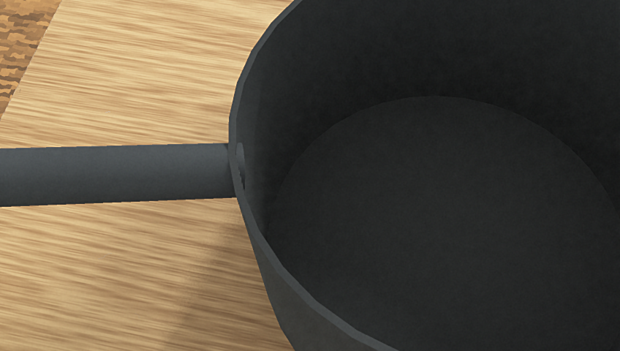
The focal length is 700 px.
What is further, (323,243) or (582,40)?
(323,243)

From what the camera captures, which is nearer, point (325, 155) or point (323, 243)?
point (323, 243)

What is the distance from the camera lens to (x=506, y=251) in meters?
0.365

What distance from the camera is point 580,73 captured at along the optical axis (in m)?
0.354

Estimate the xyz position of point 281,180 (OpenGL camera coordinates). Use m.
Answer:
(-0.016, -0.003, -0.387)

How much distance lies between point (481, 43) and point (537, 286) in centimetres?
13.0

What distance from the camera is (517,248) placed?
1.198 ft

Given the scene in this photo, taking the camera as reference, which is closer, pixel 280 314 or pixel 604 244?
pixel 280 314

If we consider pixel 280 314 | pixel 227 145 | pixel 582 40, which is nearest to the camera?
pixel 227 145

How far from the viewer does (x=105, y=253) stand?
377mm

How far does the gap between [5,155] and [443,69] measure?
23.8cm

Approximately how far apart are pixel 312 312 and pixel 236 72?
228mm

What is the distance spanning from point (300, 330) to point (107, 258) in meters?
0.137

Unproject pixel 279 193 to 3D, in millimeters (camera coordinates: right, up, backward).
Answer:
(-17, -10, -386)

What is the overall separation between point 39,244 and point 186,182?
0.514 feet

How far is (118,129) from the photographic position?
41.6 cm

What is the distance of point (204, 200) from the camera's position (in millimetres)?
391

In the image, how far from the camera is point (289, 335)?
327 millimetres

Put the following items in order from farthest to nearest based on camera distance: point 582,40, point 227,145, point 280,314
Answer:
point 582,40
point 280,314
point 227,145

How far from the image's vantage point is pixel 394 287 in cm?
35.7

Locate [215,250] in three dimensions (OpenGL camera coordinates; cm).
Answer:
(-5.1, -4.0, -37.5)

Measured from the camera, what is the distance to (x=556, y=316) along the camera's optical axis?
347 mm

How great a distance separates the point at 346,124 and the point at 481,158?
79 millimetres
